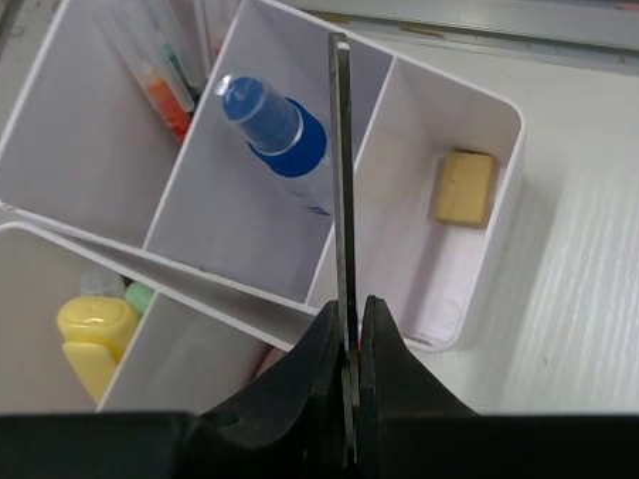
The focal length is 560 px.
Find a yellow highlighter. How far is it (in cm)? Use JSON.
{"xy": [97, 325], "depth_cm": 16.8}
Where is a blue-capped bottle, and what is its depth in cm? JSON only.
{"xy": [285, 136], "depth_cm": 17.1}
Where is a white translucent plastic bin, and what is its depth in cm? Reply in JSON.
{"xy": [87, 165], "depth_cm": 19.9}
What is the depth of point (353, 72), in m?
0.211
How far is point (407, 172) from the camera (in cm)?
24.4
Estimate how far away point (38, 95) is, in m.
0.178
